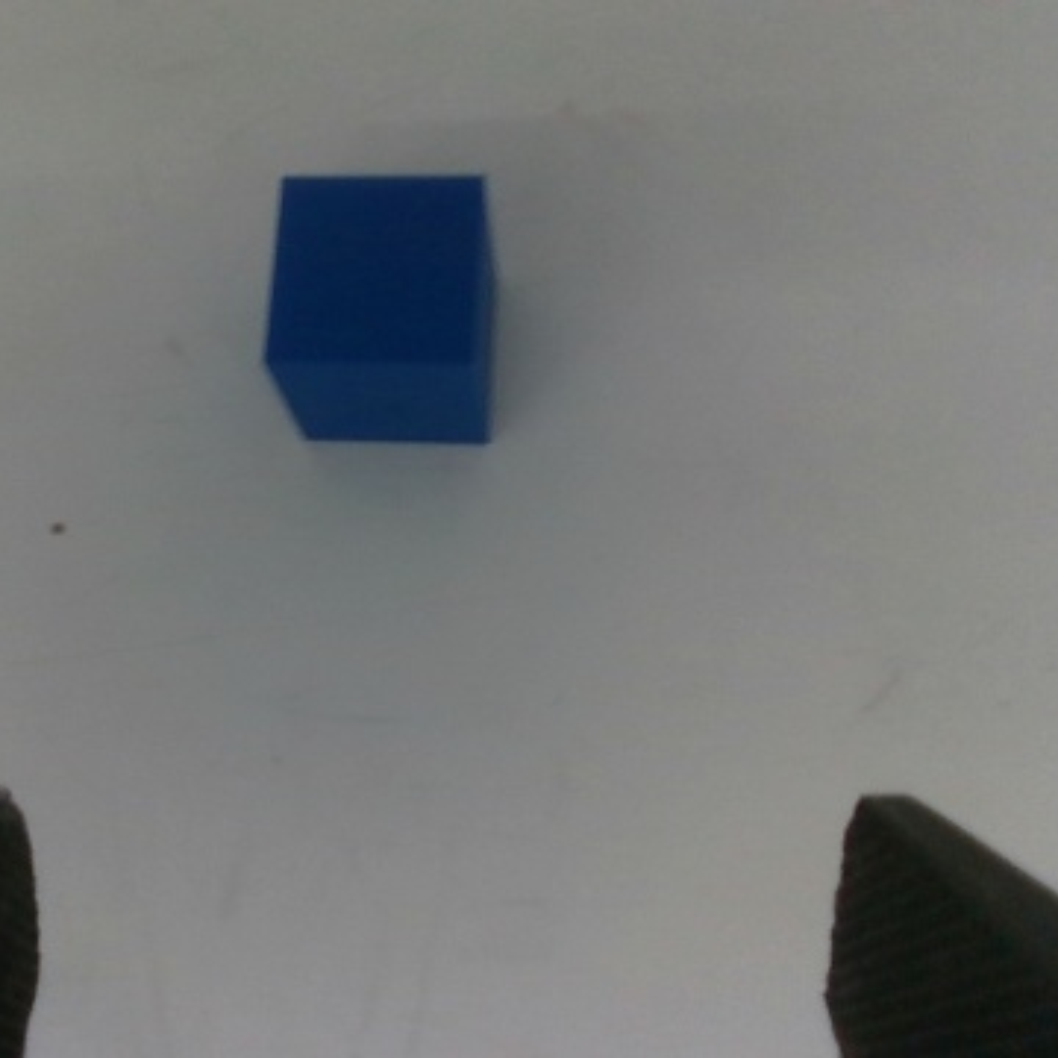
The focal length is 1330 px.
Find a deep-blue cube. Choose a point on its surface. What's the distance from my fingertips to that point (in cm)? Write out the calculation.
Where the fingertips would meet: at (439, 880), depth ≈ 11.9 cm
Deep-blue cube: at (386, 310), depth ≈ 31.6 cm
Forward = object depth − fingertip depth = 31.6 − 11.9 = 19.7 cm
Right of the fingertips ≈ -0.2 cm
Down from the fingertips ≈ -8.3 cm
Total distance = √(forward² + right² + down²) = √(19.7² + (-0.2)² + (-8.3)²) = 21.4 cm
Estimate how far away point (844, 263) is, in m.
0.358
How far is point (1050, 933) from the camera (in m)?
0.091
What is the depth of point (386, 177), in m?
0.329
